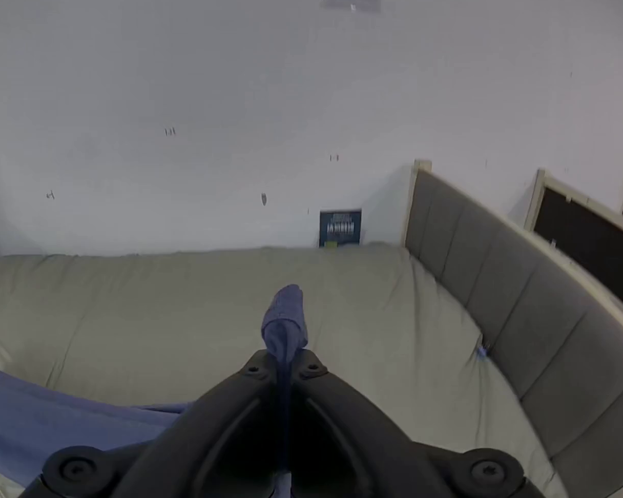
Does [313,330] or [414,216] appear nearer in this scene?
[313,330]

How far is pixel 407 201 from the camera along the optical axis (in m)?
1.221

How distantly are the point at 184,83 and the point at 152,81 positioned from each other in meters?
0.125

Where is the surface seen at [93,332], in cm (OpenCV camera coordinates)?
(-61.8, 25.2, 66.0)

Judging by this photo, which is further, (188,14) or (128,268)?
(128,268)

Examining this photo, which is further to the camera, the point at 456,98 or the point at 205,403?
the point at 456,98

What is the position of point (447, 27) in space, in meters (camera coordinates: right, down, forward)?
(0.576, -0.874, 0.870)

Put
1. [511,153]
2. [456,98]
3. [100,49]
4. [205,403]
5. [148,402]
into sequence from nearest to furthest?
[205,403], [148,402], [100,49], [456,98], [511,153]

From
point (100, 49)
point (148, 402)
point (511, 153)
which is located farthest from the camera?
point (511, 153)

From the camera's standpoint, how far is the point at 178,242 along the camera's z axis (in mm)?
1146

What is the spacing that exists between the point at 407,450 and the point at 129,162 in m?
1.213

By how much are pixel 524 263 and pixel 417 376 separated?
0.352m

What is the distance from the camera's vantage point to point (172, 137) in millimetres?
941

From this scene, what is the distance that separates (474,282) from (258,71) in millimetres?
964

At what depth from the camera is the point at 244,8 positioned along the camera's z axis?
757mm

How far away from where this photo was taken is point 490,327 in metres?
0.651

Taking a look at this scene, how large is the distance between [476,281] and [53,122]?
1.617 meters

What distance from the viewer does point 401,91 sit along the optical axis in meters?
0.987

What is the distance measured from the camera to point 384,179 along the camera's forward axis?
1.156 meters

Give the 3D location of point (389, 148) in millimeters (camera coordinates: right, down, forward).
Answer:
(318, -395, 1096)

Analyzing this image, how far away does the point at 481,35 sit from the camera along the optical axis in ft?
2.918

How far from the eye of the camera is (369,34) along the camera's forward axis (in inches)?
33.98

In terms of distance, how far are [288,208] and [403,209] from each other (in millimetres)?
507
